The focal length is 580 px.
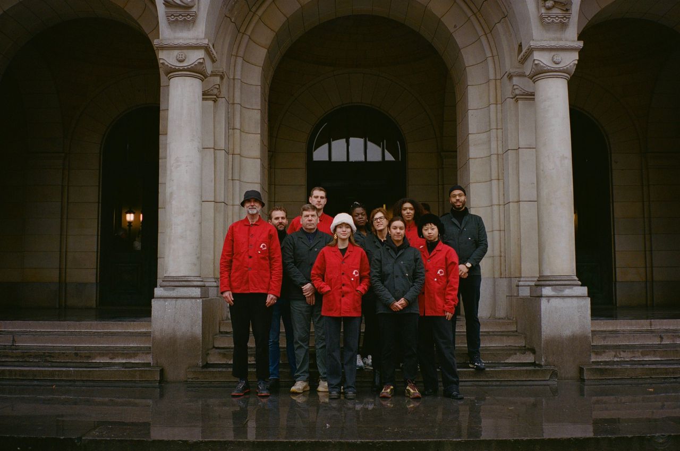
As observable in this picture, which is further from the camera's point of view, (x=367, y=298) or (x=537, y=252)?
(x=537, y=252)

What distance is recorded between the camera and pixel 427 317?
7.19 m

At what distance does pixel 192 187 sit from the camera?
8.77 metres

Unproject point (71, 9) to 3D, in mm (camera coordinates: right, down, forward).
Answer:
(-5037, -4054, 10883)

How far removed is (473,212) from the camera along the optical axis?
1030 centimetres

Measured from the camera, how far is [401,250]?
7047 mm

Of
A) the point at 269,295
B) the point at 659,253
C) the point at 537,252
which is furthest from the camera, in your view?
the point at 659,253

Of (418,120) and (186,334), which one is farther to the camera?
(418,120)

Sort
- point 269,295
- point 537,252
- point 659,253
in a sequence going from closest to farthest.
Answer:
point 269,295 → point 537,252 → point 659,253

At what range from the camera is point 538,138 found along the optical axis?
9.05 meters

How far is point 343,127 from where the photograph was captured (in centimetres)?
1559

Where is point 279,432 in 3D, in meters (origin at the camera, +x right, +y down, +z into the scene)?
(-0.57, 1.96, 5.46)

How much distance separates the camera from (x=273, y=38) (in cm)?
1052

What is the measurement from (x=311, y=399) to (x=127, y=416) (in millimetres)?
2055

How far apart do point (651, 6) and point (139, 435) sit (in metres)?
11.0

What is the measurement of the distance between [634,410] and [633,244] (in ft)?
30.7

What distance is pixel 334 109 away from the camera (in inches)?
604

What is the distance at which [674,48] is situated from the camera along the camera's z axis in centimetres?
1382

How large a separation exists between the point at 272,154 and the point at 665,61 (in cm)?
1000

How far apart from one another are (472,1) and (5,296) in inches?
503

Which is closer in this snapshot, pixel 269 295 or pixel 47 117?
pixel 269 295

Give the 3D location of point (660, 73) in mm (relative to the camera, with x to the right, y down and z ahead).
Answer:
(7942, -3764, 14344)

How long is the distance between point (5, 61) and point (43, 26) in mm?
998
